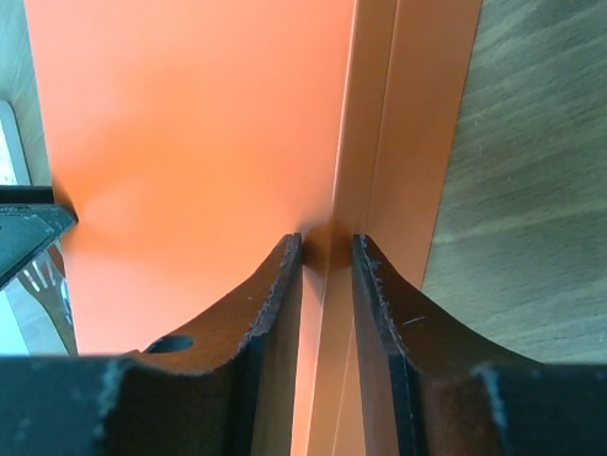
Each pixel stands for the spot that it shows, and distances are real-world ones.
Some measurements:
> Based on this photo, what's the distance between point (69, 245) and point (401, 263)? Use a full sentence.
distance from point (69, 245) to point (401, 263) is roughly 20.3 cm
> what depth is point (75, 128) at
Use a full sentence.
The picture puts point (75, 128) at a depth of 24.2 cm.
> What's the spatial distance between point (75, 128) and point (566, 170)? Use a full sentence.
Point (75, 128) and point (566, 170) sit about 22.4 cm from each other.
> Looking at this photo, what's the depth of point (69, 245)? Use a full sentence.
The distance from the camera to point (69, 245) comes out to 27.9 cm.
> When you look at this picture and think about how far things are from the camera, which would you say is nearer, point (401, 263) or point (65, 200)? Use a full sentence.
Depth-wise, of point (401, 263) and point (65, 200), the nearer is point (401, 263).
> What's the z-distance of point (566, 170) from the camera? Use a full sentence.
The camera is separated from point (566, 170) by 14.6 cm.
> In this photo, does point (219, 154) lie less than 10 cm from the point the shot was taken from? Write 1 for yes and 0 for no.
0
